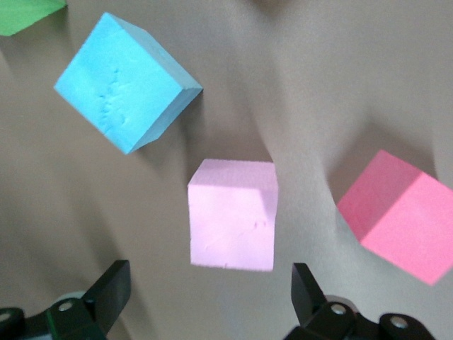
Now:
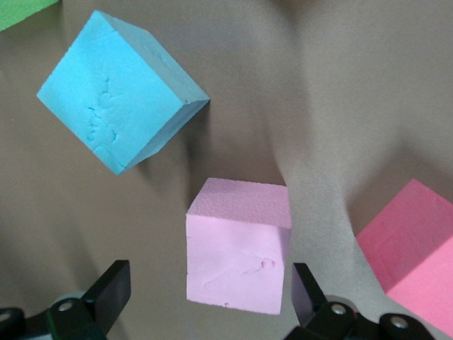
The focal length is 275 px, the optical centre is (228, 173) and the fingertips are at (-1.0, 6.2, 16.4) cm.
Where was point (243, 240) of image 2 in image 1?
[238, 205]
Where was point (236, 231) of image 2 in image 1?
[231, 198]
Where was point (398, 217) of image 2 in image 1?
[370, 182]
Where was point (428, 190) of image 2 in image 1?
[392, 157]
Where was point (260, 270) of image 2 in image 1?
[254, 231]
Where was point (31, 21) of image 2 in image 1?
[38, 26]
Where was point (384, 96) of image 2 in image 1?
[352, 79]
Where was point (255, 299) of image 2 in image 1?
[251, 258]
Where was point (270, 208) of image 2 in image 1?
[260, 178]
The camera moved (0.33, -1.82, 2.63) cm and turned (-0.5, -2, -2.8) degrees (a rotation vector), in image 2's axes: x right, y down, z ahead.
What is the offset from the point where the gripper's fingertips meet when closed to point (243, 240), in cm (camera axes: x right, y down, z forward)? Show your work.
Match in image 1: (238, 205)
Lens distortion: small
With the camera's turn undone = (238, 205) rotated by (0.5, 2, 2.8) degrees = (246, 203)
Parallax in y = 203 − 240 = -37 px
Pixels from centre = 203 − 173 = 30 px
Depth = (focal length × move down − pixels from centre × move ahead) / parallax = (275 × (-1.82) − 30 × 2.63) / (-37) = (-500.5 − 78.9) / (-37) = -579.4 / (-37) = 15.7 cm
Right of the camera = (x − centre x) × depth / focal length = (243 − 228) × 15.7 / 275 = 0.9 cm
Down from the camera = (y − centre y) × depth / focal length = (240 − 173) × 15.7 / 275 = 3.8 cm
From the fingertips = (right, down, depth) − fingertips = (0.9, 3.8, 15.7) − (-1.0, 6.2, 16.4) = (1.9, -2.4, -0.7) cm
Would the fingertips close on that exact spot? no
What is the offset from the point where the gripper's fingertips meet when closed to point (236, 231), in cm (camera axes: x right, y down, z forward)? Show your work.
Match in image 1: (231, 198)
Lens distortion: small
With the camera's turn undone = (231, 198) rotated by (0.5, 2, 2.8) degrees = (239, 196)
Parallax in y = 196 − 231 = -35 px
Pixels from centre = 196 − 173 = 23 px
Depth = (focal length × move down − pixels from centre × move ahead) / parallax = (275 × (-1.82) − 23 × 2.63) / (-35) = (-500.5 − 60.49) / (-35) = -560.99 / (-35) = 16.0 cm
Right of the camera = (x − centre x) × depth / focal length = (236 − 228) × 16.0 / 275 = 0.5 cm
Down from the camera = (y − centre y) × depth / focal length = (231 − 173) × 16.0 / 275 = 3.4 cm
From the fingertips = (right, down, depth) − fingertips = (0.5, 3.4, 16.0) − (-1.0, 6.2, 16.4) = (1.5, -2.8, -0.4) cm
Would the fingertips close on that exact spot? no
